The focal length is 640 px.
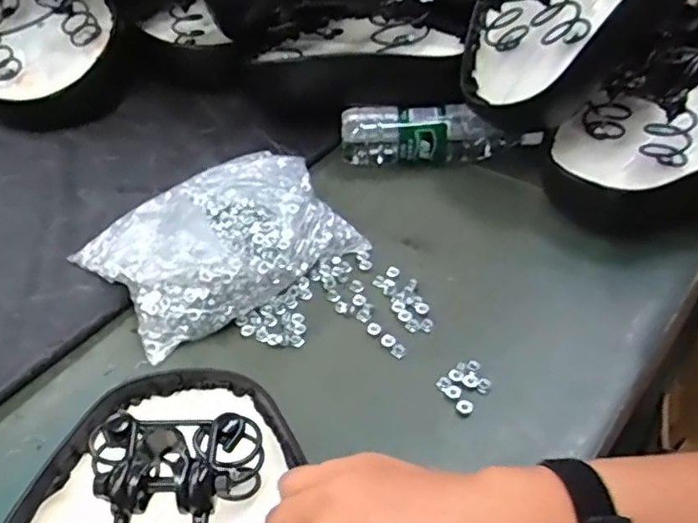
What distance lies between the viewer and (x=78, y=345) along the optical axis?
0.575 m

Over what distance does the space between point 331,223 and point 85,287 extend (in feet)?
0.832

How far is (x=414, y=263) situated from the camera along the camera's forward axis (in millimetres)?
647

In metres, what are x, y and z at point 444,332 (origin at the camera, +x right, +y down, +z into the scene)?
(0.085, 0.064, 0.581)

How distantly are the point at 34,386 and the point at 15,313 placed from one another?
3.25 inches

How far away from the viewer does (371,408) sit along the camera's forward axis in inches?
20.83

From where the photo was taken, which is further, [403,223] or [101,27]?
[101,27]

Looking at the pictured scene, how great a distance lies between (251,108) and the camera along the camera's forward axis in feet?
2.768

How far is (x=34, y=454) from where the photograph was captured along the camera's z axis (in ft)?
1.628

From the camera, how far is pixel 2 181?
2.470ft

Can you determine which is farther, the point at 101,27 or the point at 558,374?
the point at 101,27

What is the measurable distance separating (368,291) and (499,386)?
6.12 inches

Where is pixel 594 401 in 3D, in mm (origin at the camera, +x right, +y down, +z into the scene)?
(199, 115, 531)

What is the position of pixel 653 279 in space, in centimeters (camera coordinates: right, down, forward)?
(28.5, 1.9, 62.8)

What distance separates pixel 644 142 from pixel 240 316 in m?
0.429

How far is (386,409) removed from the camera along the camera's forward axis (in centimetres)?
52.8

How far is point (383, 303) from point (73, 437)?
0.992 ft

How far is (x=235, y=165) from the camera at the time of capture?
0.705 metres

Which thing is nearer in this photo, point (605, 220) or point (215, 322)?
point (215, 322)

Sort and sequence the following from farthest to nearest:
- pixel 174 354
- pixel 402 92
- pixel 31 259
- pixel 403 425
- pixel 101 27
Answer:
pixel 101 27 > pixel 402 92 > pixel 31 259 > pixel 174 354 > pixel 403 425

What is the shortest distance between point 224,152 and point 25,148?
10.20 inches

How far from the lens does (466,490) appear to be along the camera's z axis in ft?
1.073

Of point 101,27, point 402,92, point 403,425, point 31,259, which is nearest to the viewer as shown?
point 403,425
